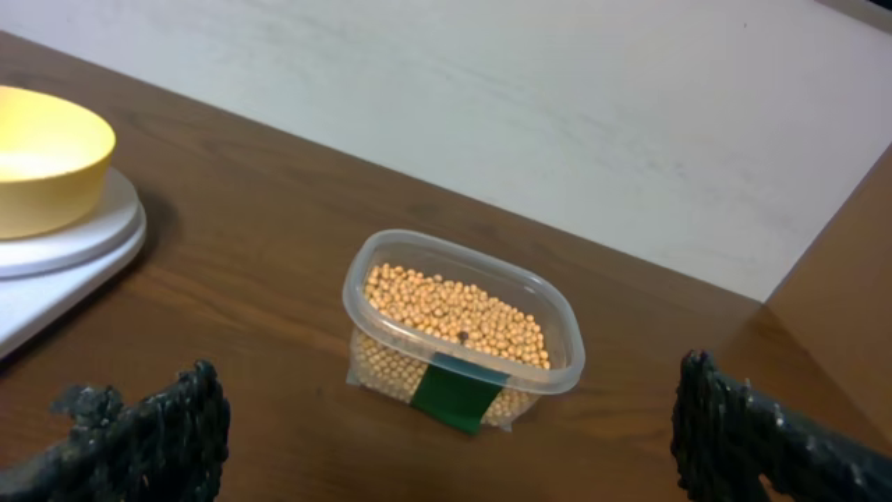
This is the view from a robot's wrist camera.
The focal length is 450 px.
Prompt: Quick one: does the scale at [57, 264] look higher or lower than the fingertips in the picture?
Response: The scale at [57, 264] is higher in the picture.

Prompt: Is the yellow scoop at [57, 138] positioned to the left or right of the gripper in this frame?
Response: Compared with the jaws, the yellow scoop at [57, 138] is off to the left.

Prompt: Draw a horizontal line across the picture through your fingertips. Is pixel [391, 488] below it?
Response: Yes.

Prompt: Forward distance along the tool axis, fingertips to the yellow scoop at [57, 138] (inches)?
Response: Only counting the approach direction, the yellow scoop at [57, 138] is forward of the fingertip plane by 9.0 inches.

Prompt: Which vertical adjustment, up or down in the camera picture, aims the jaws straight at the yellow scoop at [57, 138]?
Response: Per the wrist feed, pointing the jaws at the yellow scoop at [57, 138] needs a move up.

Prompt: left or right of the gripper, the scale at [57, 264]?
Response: The scale at [57, 264] is positioned to the gripper's left.

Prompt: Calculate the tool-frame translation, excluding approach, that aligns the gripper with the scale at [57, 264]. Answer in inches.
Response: The alignment correction needed for the scale at [57, 264] in the tool frame is 8.8 inches to the left and 1.8 inches down.

